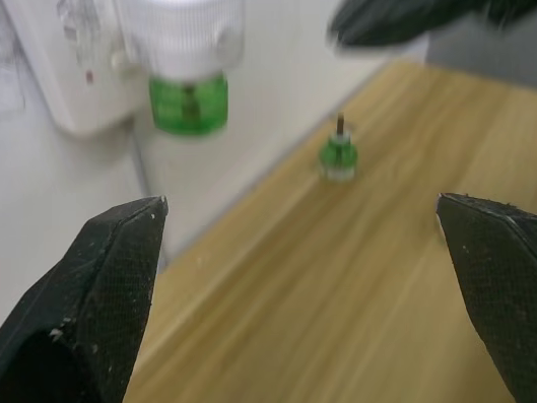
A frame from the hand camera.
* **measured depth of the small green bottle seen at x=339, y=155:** 442 mm
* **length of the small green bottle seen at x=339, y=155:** 73 mm
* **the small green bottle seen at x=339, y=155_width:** 37 mm
